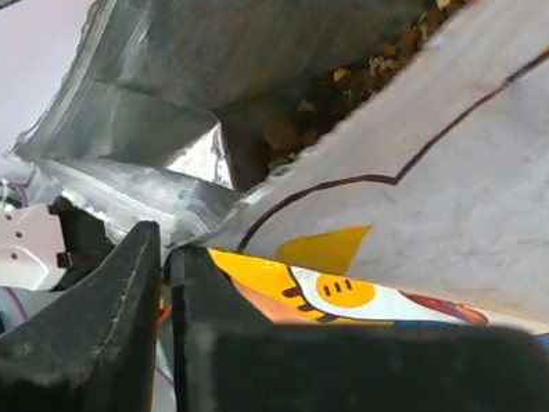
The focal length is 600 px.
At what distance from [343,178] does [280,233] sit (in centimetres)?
1.9

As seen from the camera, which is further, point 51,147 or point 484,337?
point 51,147

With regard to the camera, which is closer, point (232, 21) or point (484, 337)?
point (484, 337)

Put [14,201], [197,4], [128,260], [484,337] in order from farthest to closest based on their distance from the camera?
[14,201]
[197,4]
[128,260]
[484,337]

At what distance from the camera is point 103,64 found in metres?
0.206

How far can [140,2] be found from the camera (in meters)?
0.194

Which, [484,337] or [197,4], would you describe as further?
[197,4]

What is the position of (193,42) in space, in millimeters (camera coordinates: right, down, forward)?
(-30, -61, 216)

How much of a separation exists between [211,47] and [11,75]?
0.597 m

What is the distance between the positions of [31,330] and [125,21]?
5.60 inches

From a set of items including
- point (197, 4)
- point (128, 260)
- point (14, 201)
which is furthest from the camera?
point (14, 201)

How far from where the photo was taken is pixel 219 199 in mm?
142

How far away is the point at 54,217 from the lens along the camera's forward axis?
1.637 feet

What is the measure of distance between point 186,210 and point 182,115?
10.8cm

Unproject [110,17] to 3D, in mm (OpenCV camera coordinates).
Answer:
(-56, -64, 194)

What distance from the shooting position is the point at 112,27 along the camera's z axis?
7.75 inches

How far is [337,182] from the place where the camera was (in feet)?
0.461

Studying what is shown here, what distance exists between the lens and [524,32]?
129 mm

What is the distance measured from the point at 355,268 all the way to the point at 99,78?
0.386 ft

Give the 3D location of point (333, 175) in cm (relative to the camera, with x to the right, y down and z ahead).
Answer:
(1.3, -0.7, 13.9)

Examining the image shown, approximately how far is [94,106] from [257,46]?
0.067 metres

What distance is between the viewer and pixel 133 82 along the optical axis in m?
0.218

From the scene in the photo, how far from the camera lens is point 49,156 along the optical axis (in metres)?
0.214
